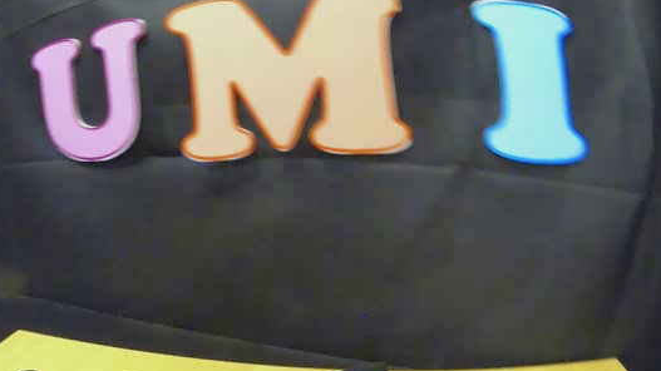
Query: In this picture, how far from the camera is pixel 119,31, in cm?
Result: 64.3 cm
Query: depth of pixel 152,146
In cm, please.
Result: 66.5 cm
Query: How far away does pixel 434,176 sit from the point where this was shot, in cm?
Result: 61.2 cm
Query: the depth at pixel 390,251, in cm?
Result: 62.7 cm
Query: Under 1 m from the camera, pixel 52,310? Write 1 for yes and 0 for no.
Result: 1
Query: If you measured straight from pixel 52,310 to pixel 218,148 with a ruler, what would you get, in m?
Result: 0.571 m
